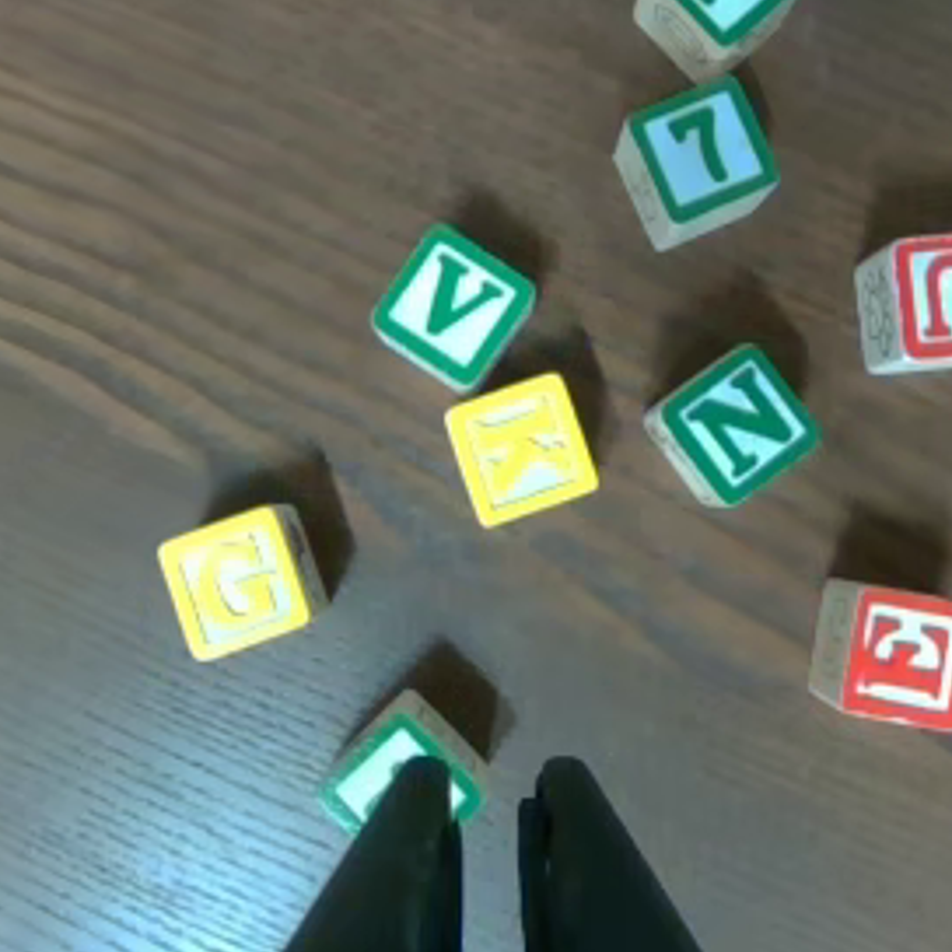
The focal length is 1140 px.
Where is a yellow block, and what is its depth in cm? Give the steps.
Position in the image: (516, 432)
Edge pixels: (460, 471), (579, 429)
Size in the image = √((579 - 460)² + (471 - 429)²) = 126 px
Physical size ≈ 3.0 cm
Depth = focal length · physical size / size in the image = 1140 · 3.0 / 126 = 27.1 cm
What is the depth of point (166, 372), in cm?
30.6
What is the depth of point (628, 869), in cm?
7.3
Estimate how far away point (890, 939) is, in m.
0.293
